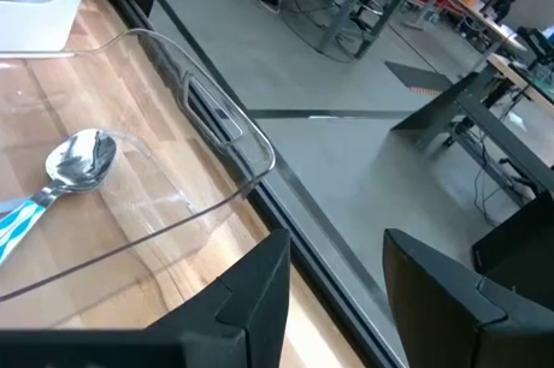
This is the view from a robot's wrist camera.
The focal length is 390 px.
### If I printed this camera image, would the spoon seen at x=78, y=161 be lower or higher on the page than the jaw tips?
higher

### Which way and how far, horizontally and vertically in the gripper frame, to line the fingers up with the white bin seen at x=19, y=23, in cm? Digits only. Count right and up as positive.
(-28.1, 6.7)

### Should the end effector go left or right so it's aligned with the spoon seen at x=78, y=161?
left

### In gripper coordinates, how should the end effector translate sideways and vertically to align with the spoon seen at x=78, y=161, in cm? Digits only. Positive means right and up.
(-19.1, -3.7)

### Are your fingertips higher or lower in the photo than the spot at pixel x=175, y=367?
higher

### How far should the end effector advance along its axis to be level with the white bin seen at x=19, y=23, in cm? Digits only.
29.5

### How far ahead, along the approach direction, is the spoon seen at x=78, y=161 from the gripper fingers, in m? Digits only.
0.195

